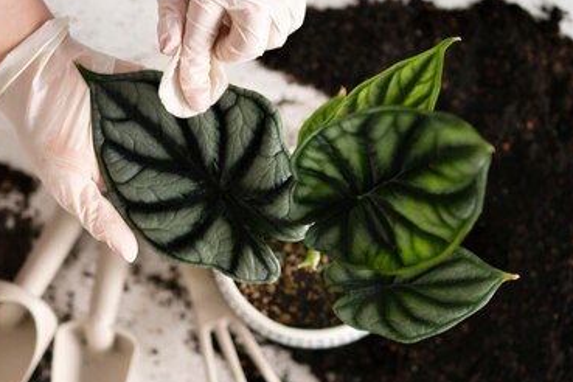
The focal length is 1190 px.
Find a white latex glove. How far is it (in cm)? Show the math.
Location: (61, 125)
Opposite edges: (30, 38), (129, 261)
Size in pixels = √((129 − 30)² + (261 − 38)²) = 244 px
True size ≈ 15.9 cm
Distance = focal length × true size / size in pixels = 1190 × 15.9 / 244 = 77.5 cm
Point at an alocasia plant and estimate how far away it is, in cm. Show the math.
Location: (316, 193)
Opposite edges: (95, 140), (514, 277)
Size in pixels = √((514 − 95)² + (277 − 140)²) = 441 px
True size ≈ 23.0 cm
Distance = focal length × true size / size in pixels = 1190 × 23.0 / 441 = 62.1 cm
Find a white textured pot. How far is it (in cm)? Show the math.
Location: (283, 329)
Opposite edges: (218, 289), (361, 339)
Size in pixels = √((361 − 218)² + (339 − 289)²) = 151 px
True size ≈ 10.1 cm
Distance = focal length × true size / size in pixels = 1190 × 10.1 / 151 = 79.6 cm
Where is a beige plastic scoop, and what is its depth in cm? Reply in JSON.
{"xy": [89, 376], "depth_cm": 84.7}
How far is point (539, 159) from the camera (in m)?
0.876
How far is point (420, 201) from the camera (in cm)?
57.2
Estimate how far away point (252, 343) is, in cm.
84.5
